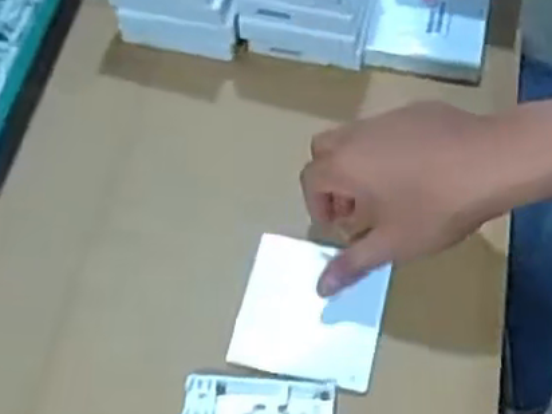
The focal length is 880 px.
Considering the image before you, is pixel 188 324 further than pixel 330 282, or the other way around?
pixel 188 324

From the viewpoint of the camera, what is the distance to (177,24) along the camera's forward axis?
0.62m

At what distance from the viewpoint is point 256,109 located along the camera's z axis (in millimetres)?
636

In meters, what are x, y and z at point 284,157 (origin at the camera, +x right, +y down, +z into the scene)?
(0.007, -0.037, 0.638)

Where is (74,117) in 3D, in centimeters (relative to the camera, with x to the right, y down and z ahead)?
(-13.8, -6.3, 61.3)

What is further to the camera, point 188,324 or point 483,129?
point 188,324

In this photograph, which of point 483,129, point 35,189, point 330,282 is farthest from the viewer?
point 35,189

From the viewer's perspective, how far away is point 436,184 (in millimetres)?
474

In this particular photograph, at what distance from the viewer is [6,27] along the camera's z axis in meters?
0.64

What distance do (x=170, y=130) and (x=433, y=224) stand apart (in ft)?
0.77

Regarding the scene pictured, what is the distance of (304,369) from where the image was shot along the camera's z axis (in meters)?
0.55

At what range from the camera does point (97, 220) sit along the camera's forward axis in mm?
626

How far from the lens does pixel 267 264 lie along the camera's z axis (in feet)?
1.87

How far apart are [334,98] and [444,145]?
0.554 feet

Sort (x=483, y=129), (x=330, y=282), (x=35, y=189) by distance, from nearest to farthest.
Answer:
(x=483, y=129)
(x=330, y=282)
(x=35, y=189)

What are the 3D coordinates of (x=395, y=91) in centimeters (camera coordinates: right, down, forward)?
(8.8, -8.5, 63.3)

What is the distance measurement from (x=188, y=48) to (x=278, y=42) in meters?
0.07

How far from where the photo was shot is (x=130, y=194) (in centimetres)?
63.3

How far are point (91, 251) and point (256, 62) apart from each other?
179 mm

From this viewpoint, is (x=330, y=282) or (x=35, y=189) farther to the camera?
(x=35, y=189)

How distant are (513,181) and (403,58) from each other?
0.663ft

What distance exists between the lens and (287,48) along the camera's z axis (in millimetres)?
639

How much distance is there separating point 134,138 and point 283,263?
0.483 feet
